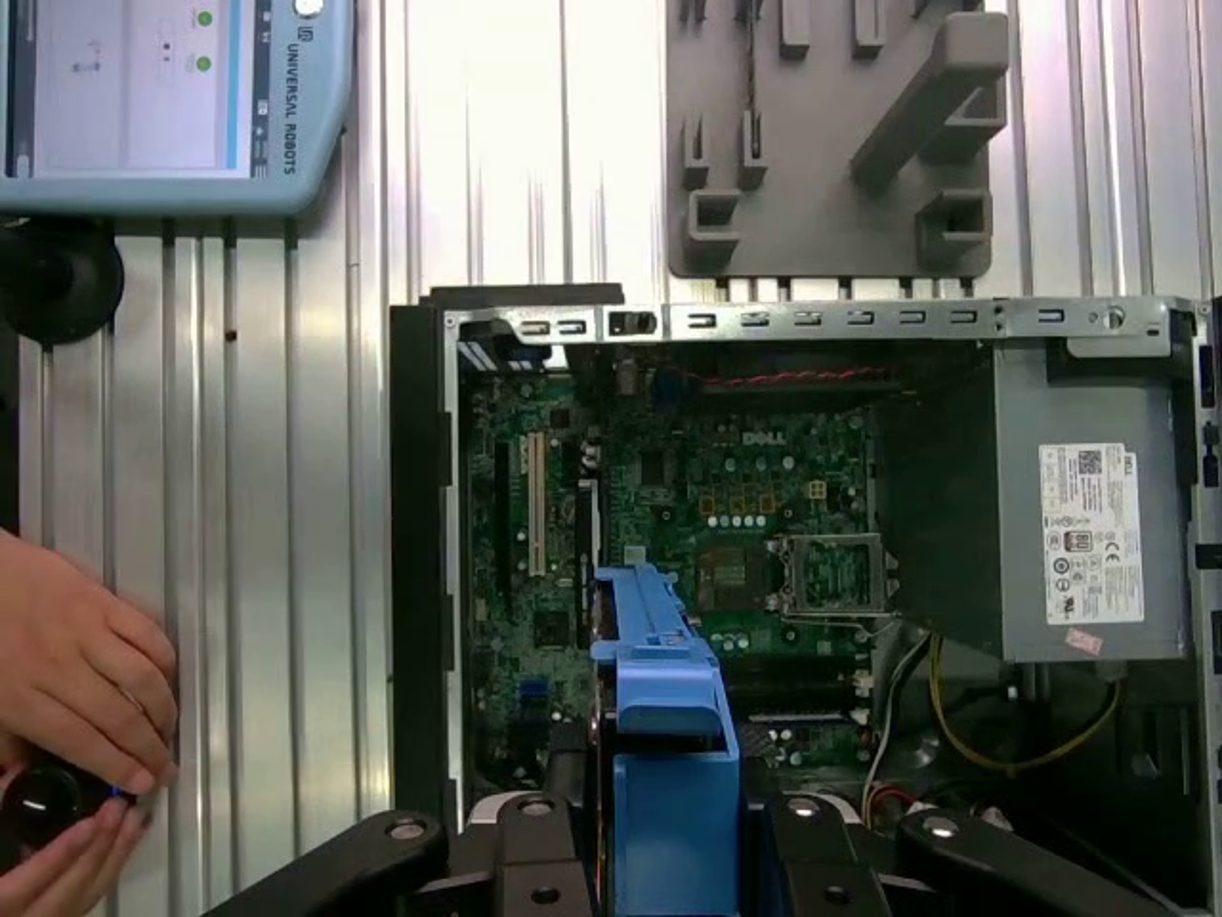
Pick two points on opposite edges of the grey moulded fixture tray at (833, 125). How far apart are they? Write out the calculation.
Actual size ≈ 19.9 cm
Edges: (667, 138), (990, 138)
Size in the image = 990 - 667 = 323 px
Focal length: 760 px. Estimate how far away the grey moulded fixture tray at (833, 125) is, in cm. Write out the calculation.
Depth = focal length · actual size / size in the image = 760 · 19.9 / 323 = 46.8 cm
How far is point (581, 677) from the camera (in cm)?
46.1
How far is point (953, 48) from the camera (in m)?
0.35
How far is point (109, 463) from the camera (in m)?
0.49
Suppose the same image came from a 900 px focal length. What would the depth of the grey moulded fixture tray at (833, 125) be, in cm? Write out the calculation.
Depth = focal length · actual size / size in the image = 900 · 19.9 / 323 = 55.4 cm
